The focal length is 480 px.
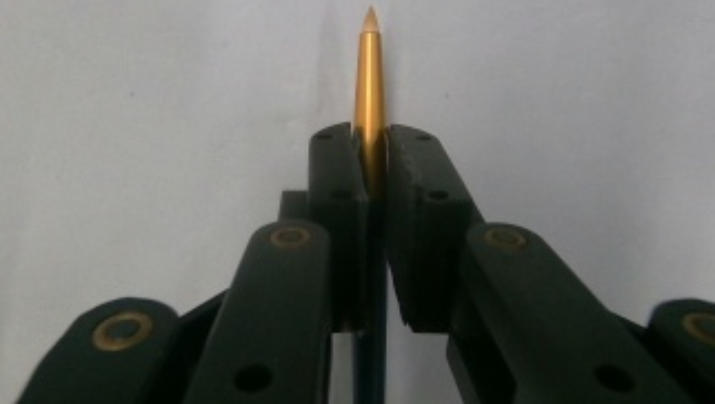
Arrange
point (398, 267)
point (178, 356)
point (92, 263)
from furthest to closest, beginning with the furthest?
point (92, 263), point (398, 267), point (178, 356)

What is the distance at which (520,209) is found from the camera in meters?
0.121

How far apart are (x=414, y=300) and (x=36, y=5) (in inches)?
4.67

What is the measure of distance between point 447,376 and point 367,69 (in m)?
0.078

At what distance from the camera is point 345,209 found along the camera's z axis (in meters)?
0.086

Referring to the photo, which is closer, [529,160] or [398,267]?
[398,267]

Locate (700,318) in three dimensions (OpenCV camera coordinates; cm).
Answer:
(4.7, 1.6, 6.6)

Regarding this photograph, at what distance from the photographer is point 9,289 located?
119 mm

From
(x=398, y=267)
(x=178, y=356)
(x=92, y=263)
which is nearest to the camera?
(x=178, y=356)

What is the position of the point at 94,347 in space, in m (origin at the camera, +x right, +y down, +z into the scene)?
(-0.033, 0.018, 0.059)

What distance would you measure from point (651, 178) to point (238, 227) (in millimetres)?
104

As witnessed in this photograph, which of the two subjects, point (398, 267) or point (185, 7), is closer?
point (398, 267)

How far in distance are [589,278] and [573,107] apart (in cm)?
4.3

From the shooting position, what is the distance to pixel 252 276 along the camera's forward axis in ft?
0.230

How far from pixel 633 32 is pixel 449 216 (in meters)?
0.079

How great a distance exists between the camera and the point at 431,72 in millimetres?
121

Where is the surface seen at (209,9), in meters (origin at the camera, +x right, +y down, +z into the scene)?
(-0.037, -0.048, 0.121)

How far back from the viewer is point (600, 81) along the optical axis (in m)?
0.122

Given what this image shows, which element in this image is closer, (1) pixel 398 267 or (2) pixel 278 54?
(1) pixel 398 267

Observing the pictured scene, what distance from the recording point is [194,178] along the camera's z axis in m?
0.120

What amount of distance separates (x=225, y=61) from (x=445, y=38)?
0.055 m

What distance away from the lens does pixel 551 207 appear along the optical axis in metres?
0.121

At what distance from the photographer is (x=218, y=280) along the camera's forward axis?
120 millimetres
